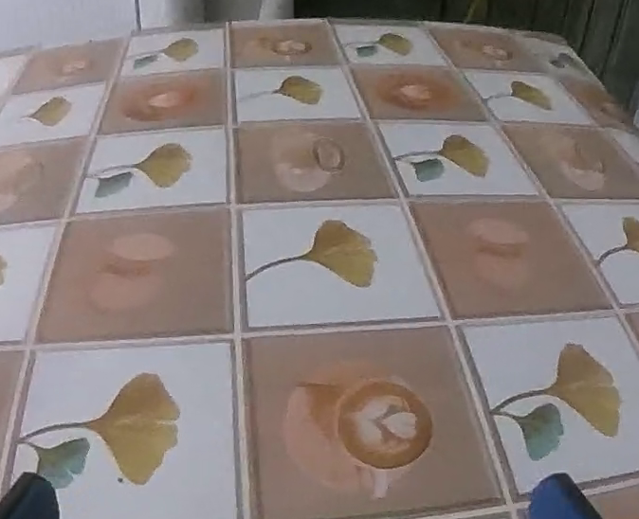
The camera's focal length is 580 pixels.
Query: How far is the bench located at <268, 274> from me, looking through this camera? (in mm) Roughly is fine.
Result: 291 millimetres
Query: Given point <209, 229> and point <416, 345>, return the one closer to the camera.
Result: point <416, 345>
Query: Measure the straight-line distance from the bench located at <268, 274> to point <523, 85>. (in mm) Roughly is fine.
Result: 328 millimetres
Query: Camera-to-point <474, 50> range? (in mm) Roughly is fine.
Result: 532 millimetres
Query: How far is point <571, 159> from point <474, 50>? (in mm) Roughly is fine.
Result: 190 millimetres
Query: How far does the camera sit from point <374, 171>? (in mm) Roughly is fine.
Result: 364 millimetres
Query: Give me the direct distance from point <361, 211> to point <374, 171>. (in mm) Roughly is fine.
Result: 43 millimetres
